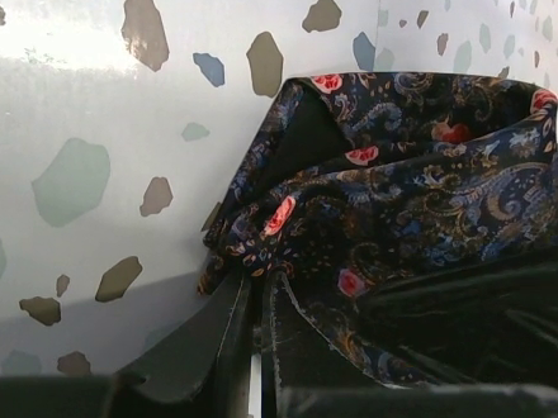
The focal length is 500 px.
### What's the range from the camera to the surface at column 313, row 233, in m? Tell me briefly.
From where the picture was taken, the surface at column 313, row 233 is about 0.135m away.

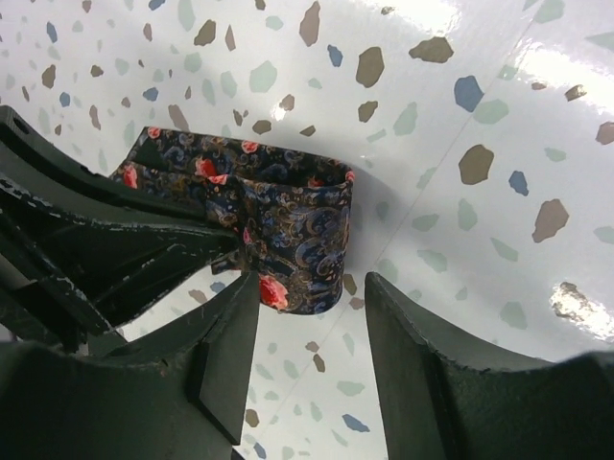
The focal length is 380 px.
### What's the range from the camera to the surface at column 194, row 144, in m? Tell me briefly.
From where the picture was taken, the surface at column 194, row 144 is about 0.253m away.

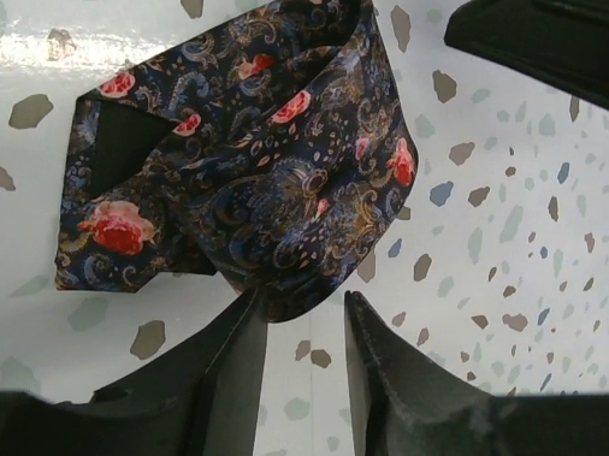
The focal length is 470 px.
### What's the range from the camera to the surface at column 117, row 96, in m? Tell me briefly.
From where the picture was taken, the surface at column 117, row 96 is about 0.158m away.

